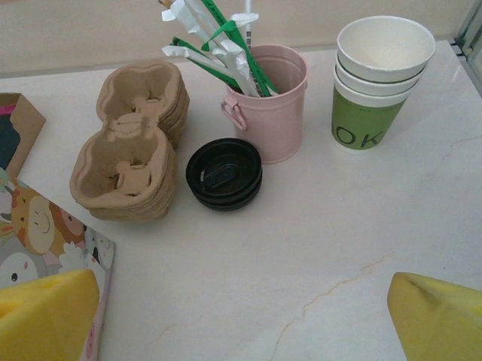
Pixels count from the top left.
### How much is the width of the black lid at column 223, row 171?
89 mm

### Pick the farther one: the box at column 22, row 122 or the pink cup.
The box

### How far are the box at column 22, row 122 and the pink cup at column 268, row 122 from each other?
383 mm

